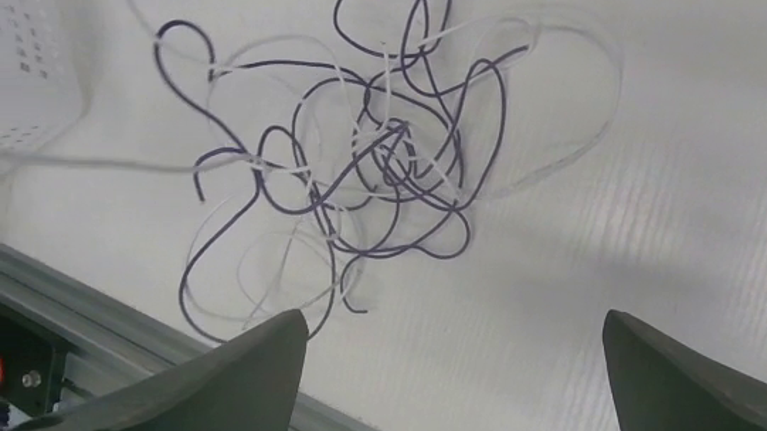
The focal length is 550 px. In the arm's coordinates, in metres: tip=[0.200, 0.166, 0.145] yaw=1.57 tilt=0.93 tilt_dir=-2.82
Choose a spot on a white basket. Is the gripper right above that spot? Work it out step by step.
White basket: pixel (38, 90)
Spot straight below the gripper: (560, 294)
Offset right in the picture ≈ -0.328 m
Offset up in the picture ≈ 0.126 m
Picture right, in the arm's axes = (cos(yaw), sin(yaw)) = (cos(1.57), sin(1.57)) = (0.001, 1.000)
Picture up, in the arm's axes = (-sin(yaw), cos(yaw)) = (-1.000, 0.001)
Move = offset right * picture right + offset up * picture up = -0.328 * (0.001, 1.000) + 0.126 * (-1.000, 0.001) = (-0.126, -0.328) m
New position = tip + move = (0.200, 0.166) + (-0.126, -0.328) = (0.074, -0.162) m
Distance to move = sqrt((-0.126)^2 + (-0.328)^2) = 0.351 m
Lined up (within 0.02 m)? 0.351 >= 0.02, so no
